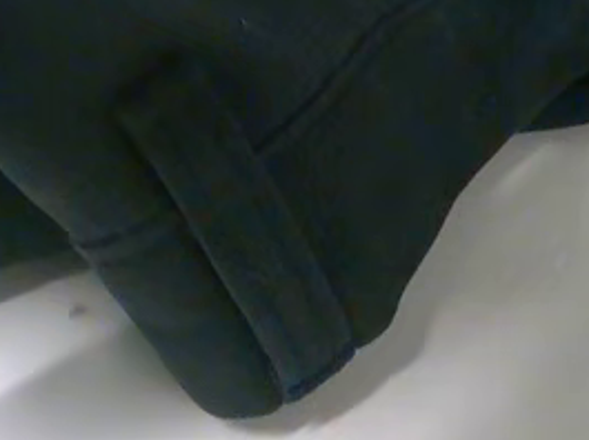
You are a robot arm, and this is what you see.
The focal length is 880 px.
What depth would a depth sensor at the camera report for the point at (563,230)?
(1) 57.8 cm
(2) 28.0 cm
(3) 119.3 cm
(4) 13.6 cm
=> 2
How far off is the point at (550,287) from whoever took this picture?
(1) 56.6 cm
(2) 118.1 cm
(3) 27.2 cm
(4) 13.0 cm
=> 3
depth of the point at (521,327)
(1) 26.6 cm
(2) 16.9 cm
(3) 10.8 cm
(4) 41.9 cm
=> 1
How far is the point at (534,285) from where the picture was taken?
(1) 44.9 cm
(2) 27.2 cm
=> 2
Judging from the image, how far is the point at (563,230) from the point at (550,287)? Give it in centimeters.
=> 2.1 cm
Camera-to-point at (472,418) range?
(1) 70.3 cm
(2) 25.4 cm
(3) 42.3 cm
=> 2
